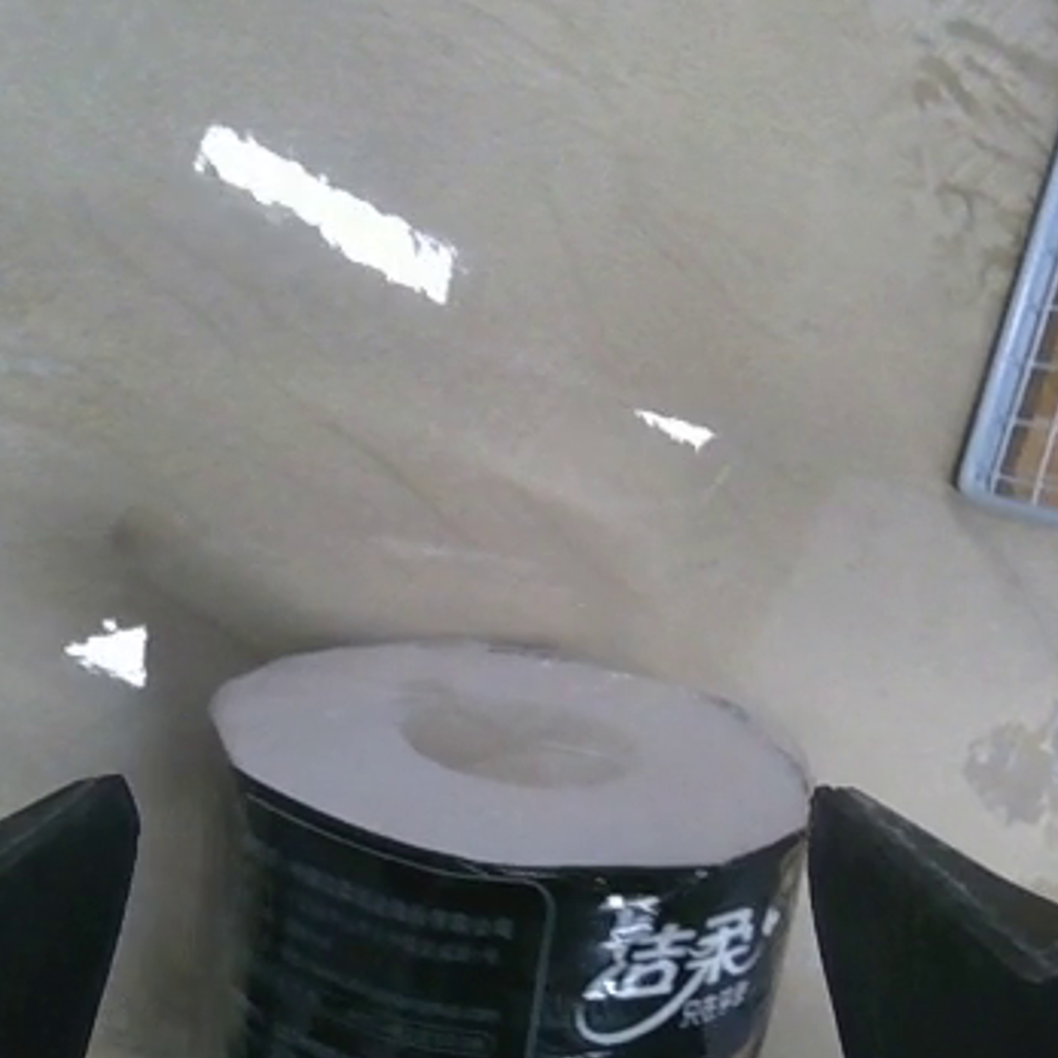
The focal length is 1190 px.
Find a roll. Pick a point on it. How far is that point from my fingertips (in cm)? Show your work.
Where the fingertips would meet: pixel (465, 810), depth ≈ 14.8 cm
Roll: pixel (516, 864), depth ≈ 14.7 cm
Forward = object depth - fingertip depth = 14.7 - 14.8 = -0.1 cm
Right of the fingertips ≈ 0.6 cm
Down from the fingertips ≈ 0.7 cm
Distance = sqrt(forward^2 + right^2 + down^2) = sqrt((-0.1)^2 + 0.6^2 + 0.7^2) = 0.9 cm
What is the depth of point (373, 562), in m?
0.233
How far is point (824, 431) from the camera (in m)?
0.265
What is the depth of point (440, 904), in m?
0.148
